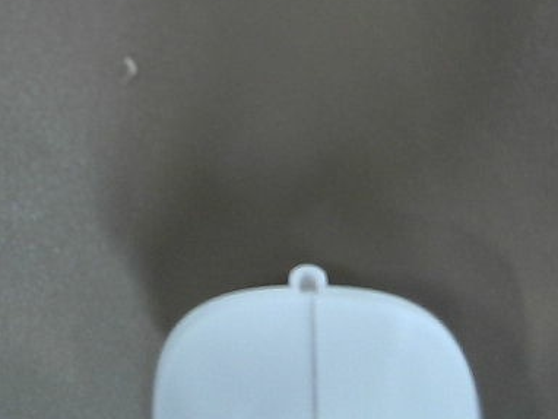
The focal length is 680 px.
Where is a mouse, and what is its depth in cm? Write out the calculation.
Pixel: (306, 373)
Edges: (158, 366), (468, 366)
Apparent size = 468 - 158 = 310 px
Real size ≈ 5.7 cm
Depth = focal length * real size / apparent size = 680 * 5.7 / 310 = 12.5 cm
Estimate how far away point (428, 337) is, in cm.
11.9
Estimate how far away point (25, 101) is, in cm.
11.1
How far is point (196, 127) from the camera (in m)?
0.11
